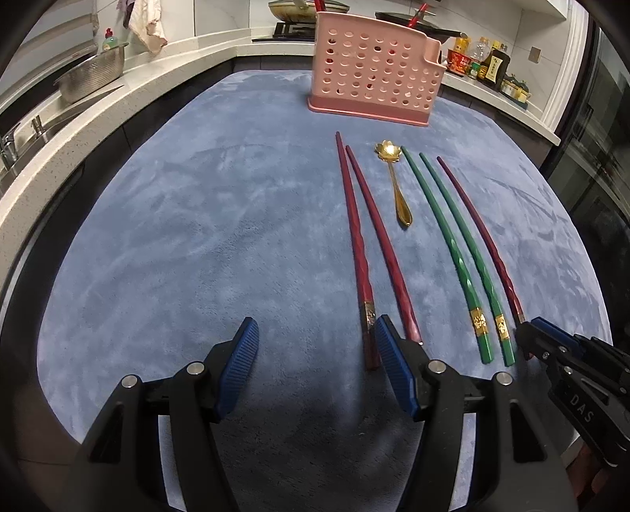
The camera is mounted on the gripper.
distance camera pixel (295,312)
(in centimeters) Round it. about 14 cm
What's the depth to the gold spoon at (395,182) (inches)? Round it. about 8 in
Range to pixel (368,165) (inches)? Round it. about 9 in
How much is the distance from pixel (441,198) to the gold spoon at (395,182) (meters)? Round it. about 0.05 m
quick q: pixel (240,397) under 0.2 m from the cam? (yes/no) yes
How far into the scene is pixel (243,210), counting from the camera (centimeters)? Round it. about 18 cm
